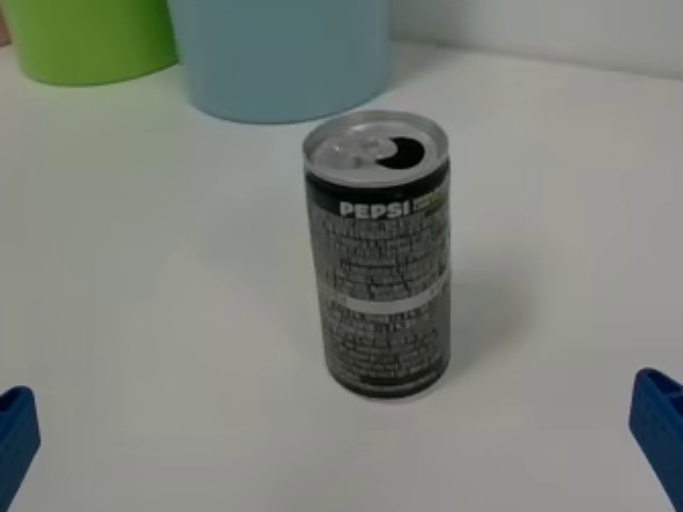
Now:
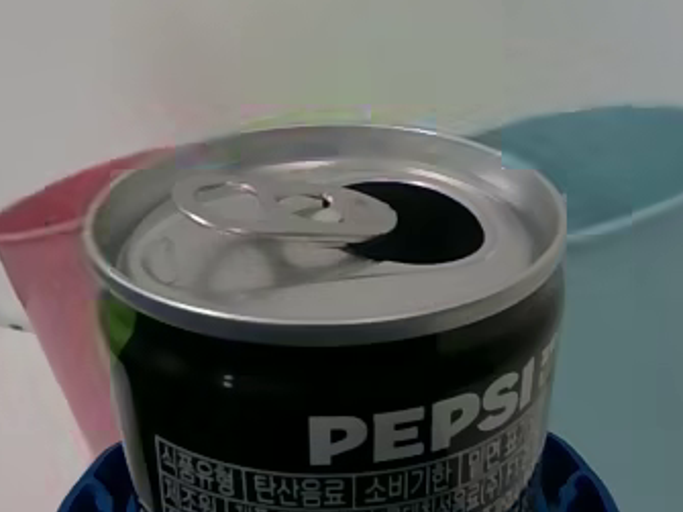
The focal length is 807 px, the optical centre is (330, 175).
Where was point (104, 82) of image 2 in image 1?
out of view
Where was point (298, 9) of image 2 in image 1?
out of view
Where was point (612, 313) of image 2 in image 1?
out of view
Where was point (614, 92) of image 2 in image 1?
out of view
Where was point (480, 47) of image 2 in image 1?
out of view
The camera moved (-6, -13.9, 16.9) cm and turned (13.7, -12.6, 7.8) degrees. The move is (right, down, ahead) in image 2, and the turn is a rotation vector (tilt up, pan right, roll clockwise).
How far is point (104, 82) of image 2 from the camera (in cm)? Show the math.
Same point in image 1: out of view, so can't triangulate
Depth ≈ 67.2 cm
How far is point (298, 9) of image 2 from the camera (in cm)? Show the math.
Same point in image 1: out of view, so can't triangulate
Depth ≈ 52.4 cm
